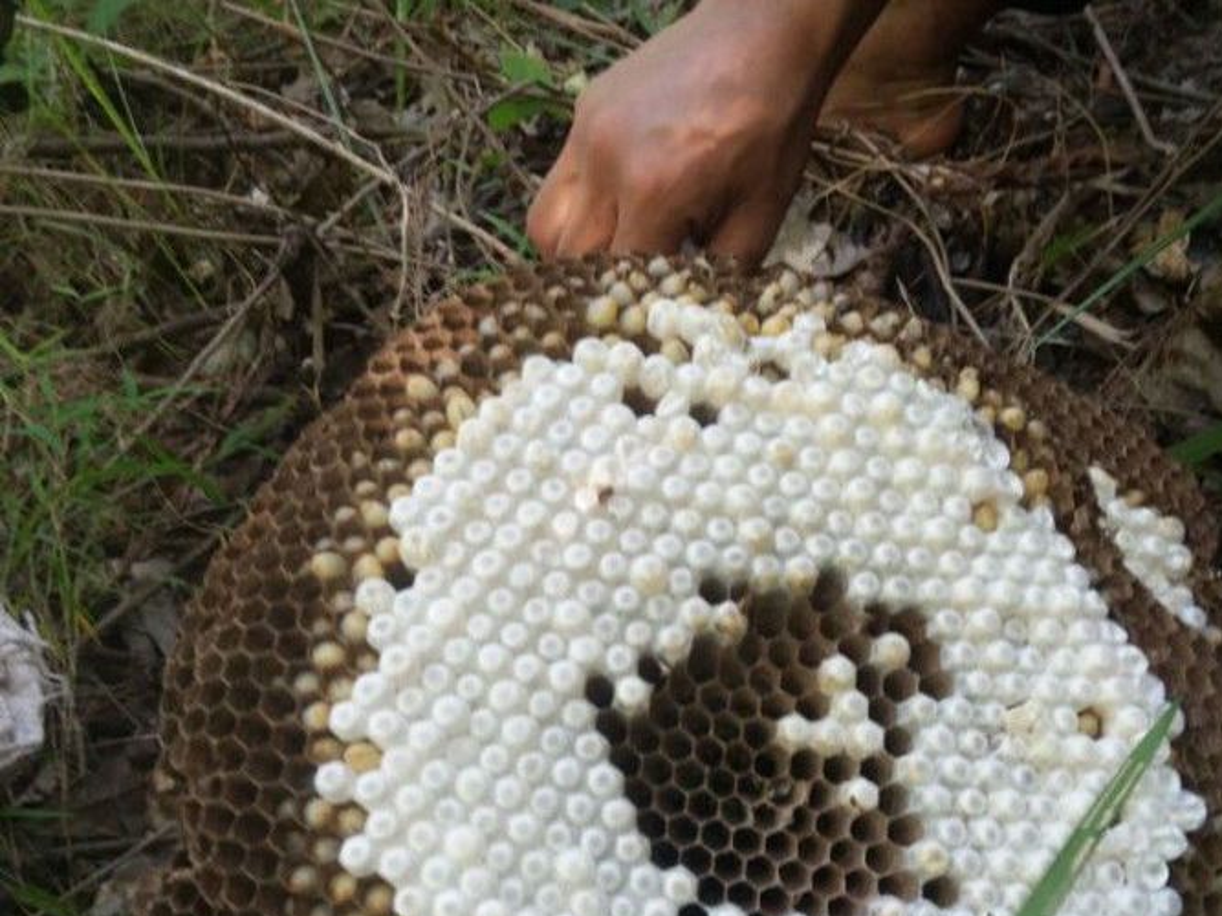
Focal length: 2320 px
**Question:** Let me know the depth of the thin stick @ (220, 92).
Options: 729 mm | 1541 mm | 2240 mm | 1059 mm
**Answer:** 1059 mm

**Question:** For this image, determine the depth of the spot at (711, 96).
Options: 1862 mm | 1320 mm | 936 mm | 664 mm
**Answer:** 936 mm

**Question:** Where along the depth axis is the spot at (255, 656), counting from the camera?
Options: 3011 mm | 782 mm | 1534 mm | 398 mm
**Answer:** 782 mm

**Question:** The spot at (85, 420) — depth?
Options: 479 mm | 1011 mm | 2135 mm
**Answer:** 1011 mm

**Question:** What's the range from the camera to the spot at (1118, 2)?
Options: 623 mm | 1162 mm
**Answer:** 1162 mm

